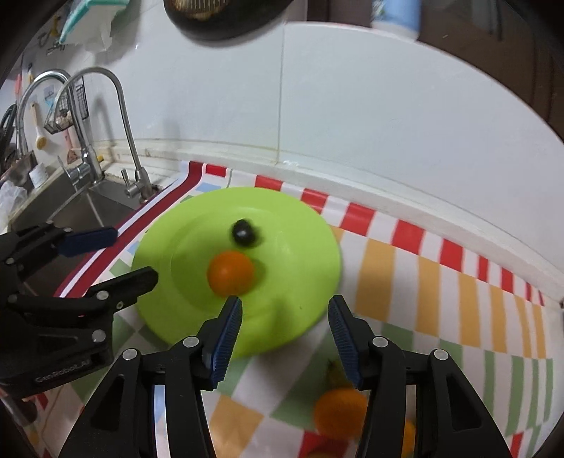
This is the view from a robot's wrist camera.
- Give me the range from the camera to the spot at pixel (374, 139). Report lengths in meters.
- Roughly 0.23 meters.
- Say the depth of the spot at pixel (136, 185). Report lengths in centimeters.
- It's about 30 centimeters away.
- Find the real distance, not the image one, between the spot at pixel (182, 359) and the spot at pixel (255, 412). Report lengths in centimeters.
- Close to 11 centimeters.
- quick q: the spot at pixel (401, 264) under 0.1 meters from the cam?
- no
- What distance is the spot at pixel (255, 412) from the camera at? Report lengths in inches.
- About 5 inches from the camera.
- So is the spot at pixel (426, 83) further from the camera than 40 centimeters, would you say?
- no
